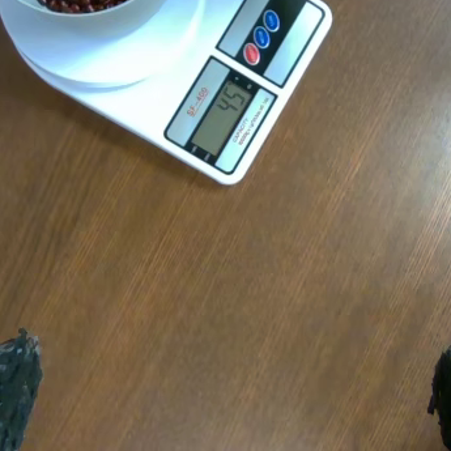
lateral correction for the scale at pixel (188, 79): left
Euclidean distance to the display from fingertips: 0.235 m
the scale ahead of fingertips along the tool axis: 0.238 m
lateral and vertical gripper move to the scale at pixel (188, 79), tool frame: left: 0.038 m, then up: 0.028 m
